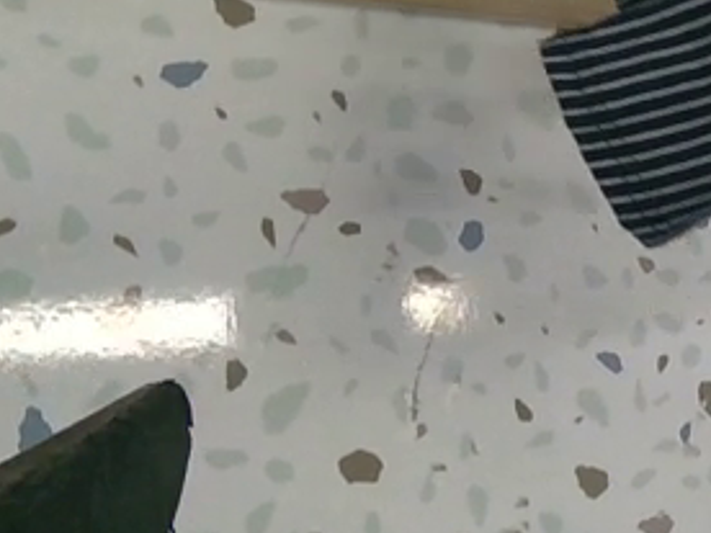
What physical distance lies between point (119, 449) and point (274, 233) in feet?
1.00

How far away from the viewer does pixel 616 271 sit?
49.5 centimetres

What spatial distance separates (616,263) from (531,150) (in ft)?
0.24

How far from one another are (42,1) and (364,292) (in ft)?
0.56

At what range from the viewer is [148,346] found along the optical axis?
404 mm

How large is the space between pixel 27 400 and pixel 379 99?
0.19m

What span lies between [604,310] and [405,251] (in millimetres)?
109

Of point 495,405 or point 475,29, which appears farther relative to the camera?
point 475,29

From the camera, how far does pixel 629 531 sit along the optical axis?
18.39 inches

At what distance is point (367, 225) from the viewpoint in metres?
0.45

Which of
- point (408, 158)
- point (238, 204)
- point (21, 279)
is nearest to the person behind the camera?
point (21, 279)

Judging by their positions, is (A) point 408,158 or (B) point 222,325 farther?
(A) point 408,158

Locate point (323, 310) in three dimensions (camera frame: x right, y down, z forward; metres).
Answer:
(-0.012, 0.018, 0.433)

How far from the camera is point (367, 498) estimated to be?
0.42 metres

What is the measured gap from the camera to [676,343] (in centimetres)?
50.1

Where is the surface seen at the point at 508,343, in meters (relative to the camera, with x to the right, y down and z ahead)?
(0.071, 0.036, 0.464)

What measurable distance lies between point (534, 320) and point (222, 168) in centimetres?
15.9

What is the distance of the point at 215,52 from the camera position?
43.8cm

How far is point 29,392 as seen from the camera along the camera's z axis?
0.39 metres

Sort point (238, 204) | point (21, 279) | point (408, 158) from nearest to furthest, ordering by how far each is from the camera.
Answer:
point (21, 279), point (238, 204), point (408, 158)

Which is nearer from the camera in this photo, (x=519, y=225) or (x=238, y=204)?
(x=238, y=204)

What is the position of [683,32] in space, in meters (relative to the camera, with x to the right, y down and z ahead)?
(0.086, -0.062, 0.253)

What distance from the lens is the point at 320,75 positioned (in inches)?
17.92
